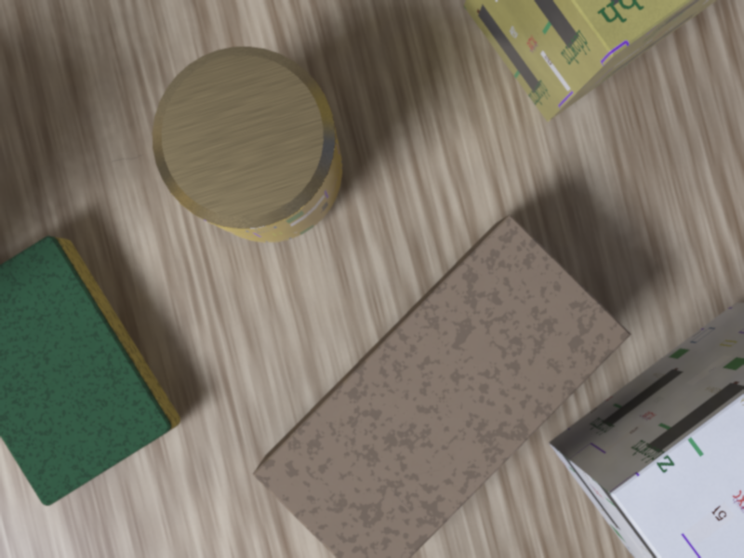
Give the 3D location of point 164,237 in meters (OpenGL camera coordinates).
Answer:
(-0.093, 0.019, -0.593)

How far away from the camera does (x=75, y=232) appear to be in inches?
23.35

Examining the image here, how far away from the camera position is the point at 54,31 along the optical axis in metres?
0.594

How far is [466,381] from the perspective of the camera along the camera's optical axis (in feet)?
1.728

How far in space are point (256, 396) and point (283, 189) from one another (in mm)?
149

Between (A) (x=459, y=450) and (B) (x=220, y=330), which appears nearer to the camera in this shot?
(A) (x=459, y=450)

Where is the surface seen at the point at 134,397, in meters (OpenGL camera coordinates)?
(-0.101, -0.050, -0.558)

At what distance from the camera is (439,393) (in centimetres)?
52.7

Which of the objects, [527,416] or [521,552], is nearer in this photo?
[527,416]

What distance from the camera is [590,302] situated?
52.7cm

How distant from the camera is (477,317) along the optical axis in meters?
0.527

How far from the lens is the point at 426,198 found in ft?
1.946

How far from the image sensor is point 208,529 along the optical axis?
0.591 m

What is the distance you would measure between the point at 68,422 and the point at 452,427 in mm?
164

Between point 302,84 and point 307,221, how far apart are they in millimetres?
84

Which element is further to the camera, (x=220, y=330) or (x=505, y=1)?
(x=220, y=330)

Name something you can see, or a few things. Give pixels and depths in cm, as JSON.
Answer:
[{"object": "box", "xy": [442, 399], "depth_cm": 52.7}, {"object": "sponge", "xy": [70, 374], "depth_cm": 55.8}]

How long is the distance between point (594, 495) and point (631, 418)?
0.038 metres
